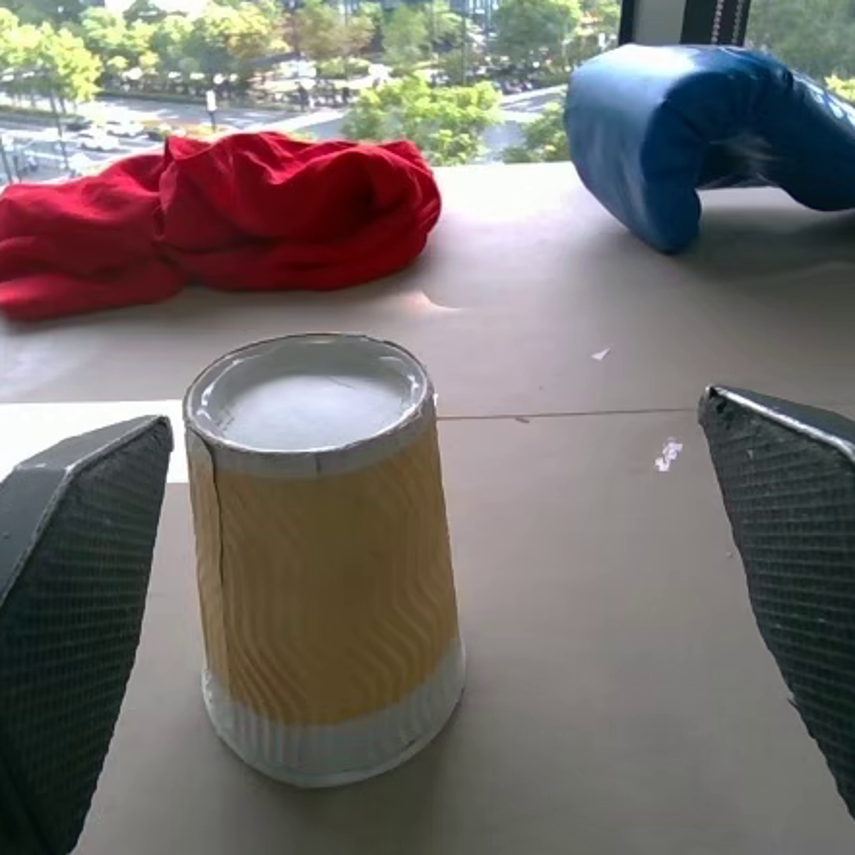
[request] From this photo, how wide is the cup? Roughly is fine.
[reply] 6 centimetres
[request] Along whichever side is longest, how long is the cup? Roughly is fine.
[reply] 10 centimetres
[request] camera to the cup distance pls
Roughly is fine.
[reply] 15 centimetres
